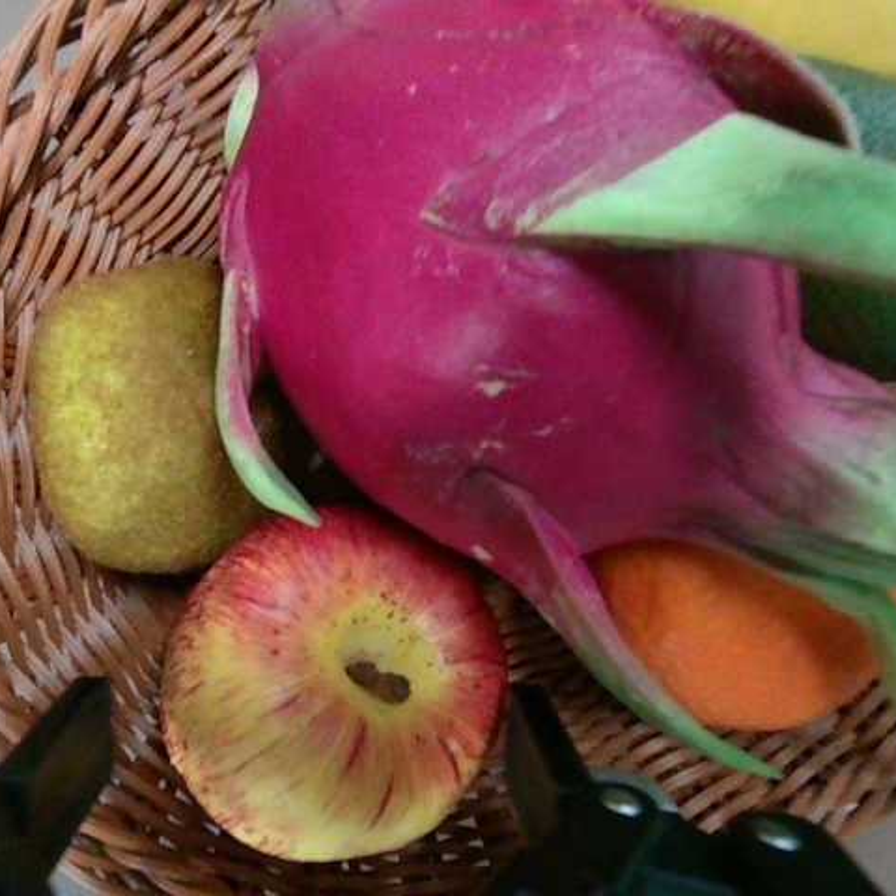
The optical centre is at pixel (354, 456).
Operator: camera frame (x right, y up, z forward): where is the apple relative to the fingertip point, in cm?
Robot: 0.2, 1.1, -3.7
